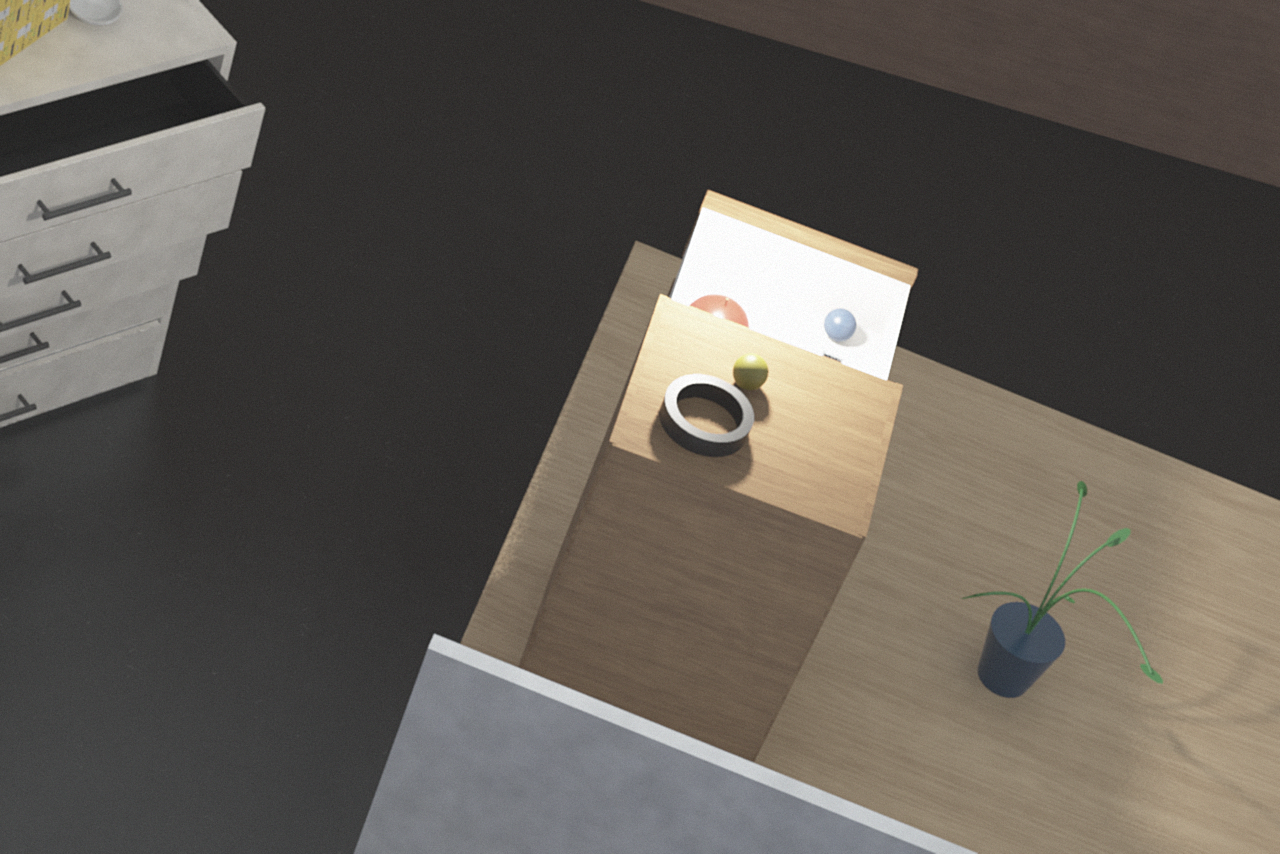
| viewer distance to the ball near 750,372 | 328 cm. |
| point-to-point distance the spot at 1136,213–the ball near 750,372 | 291 cm. |
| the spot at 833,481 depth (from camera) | 324 cm. |
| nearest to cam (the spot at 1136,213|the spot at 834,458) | The spot at 834,458. |
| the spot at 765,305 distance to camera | 358 cm. |
